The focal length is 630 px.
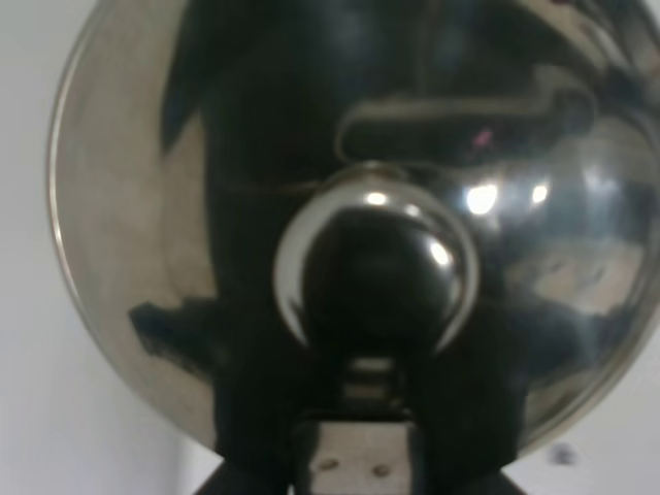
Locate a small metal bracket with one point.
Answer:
(356, 458)

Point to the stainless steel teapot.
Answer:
[135,237]

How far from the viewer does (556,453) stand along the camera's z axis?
0.274m

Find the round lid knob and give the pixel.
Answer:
(376,263)
